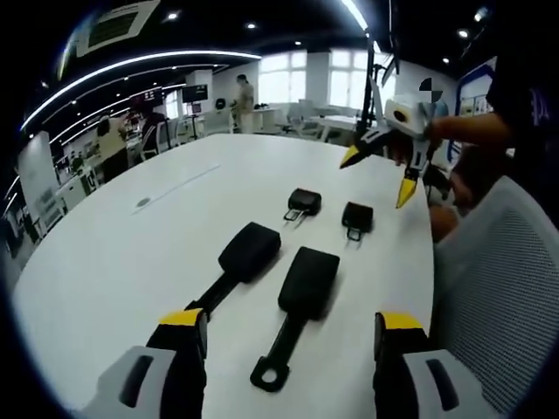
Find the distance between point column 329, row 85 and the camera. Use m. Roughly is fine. Roughly 3.36m from the viewpoint.
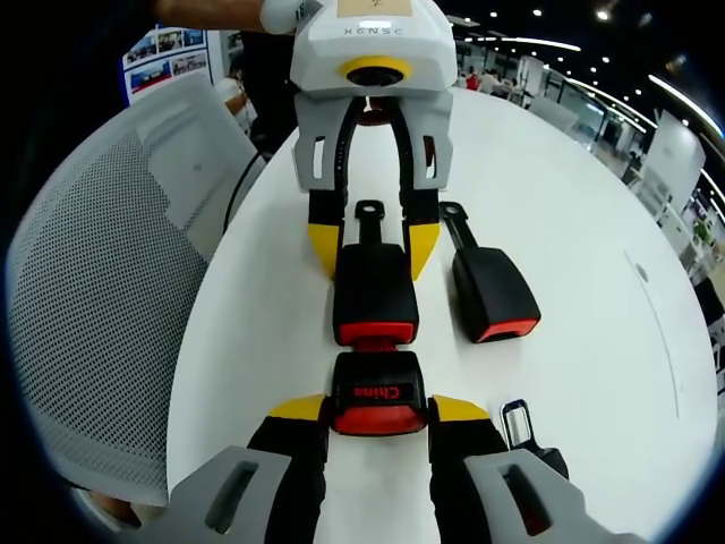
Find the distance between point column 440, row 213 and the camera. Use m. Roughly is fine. Roughly 0.23m from the viewpoint.
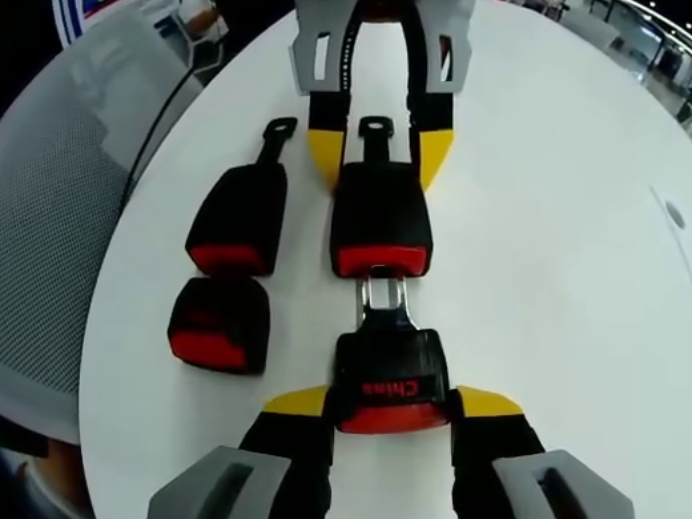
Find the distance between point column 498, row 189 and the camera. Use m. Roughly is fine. Roughly 0.19m from the viewpoint.
